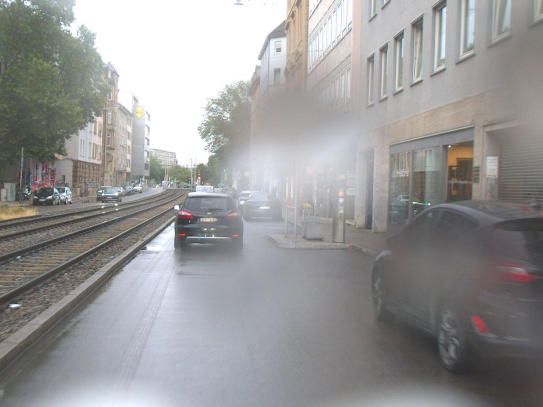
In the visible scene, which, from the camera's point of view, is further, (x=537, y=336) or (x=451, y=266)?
(x=451, y=266)

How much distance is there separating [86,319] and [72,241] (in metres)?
13.0

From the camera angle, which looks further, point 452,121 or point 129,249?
point 452,121

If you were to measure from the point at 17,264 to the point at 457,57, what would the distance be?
11.9m

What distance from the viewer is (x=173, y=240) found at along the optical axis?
1730cm

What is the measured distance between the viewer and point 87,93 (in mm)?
66760

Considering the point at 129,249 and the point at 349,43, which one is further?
the point at 349,43

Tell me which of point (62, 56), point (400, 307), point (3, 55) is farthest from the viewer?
point (62, 56)

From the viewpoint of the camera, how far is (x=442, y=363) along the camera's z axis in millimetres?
6096

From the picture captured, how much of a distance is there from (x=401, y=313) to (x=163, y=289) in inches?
174

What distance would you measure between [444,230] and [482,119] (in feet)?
34.5

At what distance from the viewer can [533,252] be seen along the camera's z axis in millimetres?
5978

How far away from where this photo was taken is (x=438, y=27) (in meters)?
20.8

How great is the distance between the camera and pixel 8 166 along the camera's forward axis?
73296mm

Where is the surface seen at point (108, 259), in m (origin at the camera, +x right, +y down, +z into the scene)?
(-3.52, 1.16, 15.30)

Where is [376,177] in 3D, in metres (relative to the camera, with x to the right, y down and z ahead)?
(3.95, -0.92, 27.16)

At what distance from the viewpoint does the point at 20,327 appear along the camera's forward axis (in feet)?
25.2

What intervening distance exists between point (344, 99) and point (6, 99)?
1572 inches

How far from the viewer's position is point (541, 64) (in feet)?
46.4

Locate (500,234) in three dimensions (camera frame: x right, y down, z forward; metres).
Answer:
(1.93, 0.25, 6.19)

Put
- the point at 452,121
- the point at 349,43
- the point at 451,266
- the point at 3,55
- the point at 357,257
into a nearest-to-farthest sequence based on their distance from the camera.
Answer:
1. the point at 451,266
2. the point at 357,257
3. the point at 452,121
4. the point at 349,43
5. the point at 3,55

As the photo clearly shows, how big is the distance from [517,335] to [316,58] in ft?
120

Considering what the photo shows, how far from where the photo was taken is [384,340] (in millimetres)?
7688
